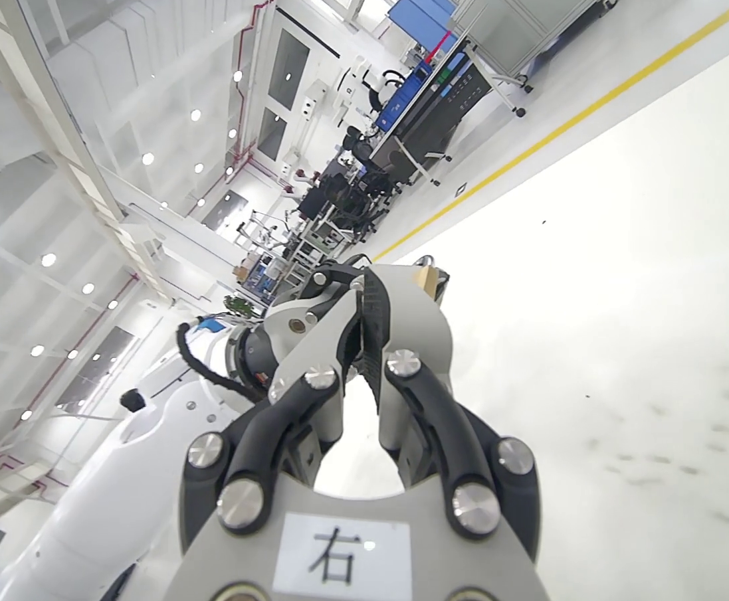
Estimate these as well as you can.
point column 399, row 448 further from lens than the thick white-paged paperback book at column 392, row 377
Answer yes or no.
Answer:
The camera can't see the thick white-paged paperback book from here.
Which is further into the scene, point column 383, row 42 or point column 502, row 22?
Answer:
point column 383, row 42
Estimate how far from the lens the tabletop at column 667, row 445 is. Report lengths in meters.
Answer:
0.16 m
